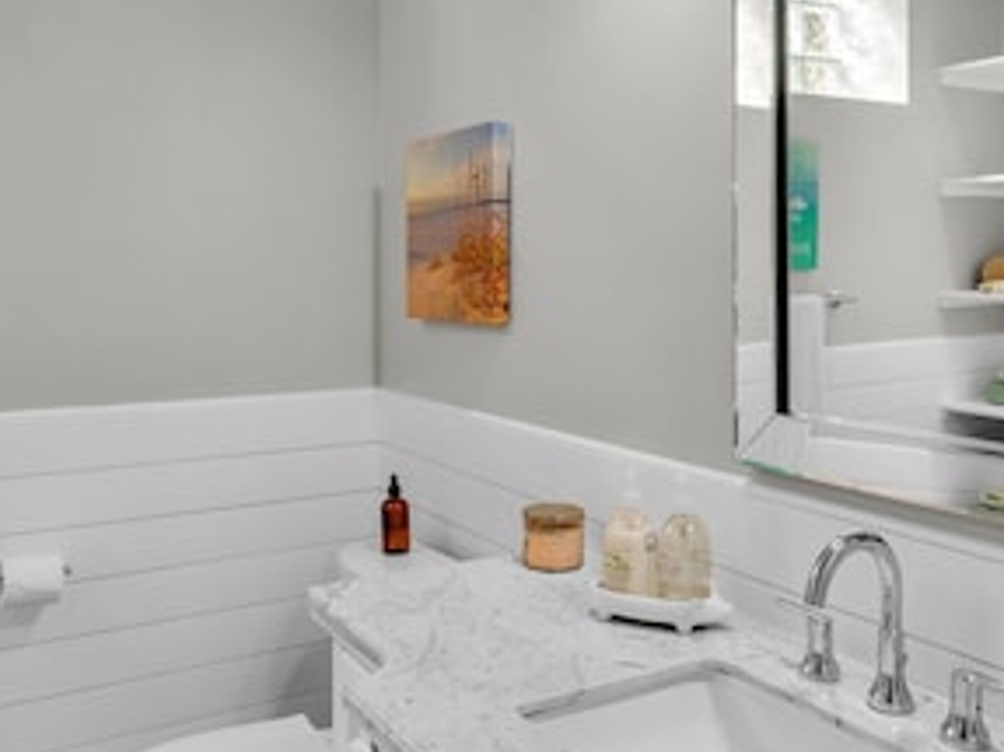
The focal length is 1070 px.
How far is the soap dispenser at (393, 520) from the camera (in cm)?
244.1
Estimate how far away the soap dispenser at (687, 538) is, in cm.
155.4
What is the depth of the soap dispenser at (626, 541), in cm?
157.2
